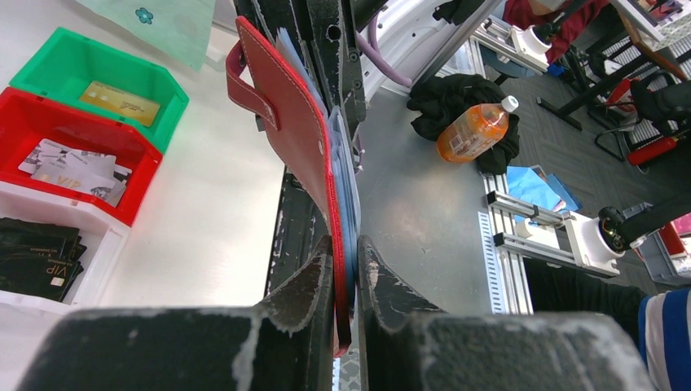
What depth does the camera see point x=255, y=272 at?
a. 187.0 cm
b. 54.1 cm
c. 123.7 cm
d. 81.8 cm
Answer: b
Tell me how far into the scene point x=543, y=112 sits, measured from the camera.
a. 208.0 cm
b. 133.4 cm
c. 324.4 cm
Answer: c
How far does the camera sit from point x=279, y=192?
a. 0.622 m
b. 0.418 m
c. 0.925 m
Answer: a
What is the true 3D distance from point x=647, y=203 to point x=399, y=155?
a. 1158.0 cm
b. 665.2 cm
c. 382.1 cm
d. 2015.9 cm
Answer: c
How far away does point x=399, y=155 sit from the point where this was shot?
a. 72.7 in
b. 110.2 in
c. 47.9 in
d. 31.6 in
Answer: d
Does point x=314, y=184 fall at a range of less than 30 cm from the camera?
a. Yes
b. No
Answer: a
